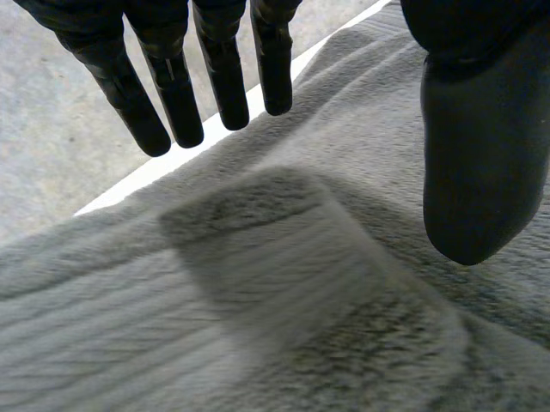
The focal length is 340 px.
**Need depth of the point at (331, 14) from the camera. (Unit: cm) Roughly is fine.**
66 cm

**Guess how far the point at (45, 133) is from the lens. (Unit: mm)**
533 mm

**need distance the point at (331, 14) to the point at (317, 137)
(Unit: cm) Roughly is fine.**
53 cm

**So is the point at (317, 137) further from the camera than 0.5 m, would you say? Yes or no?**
no

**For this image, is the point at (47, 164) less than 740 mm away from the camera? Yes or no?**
yes

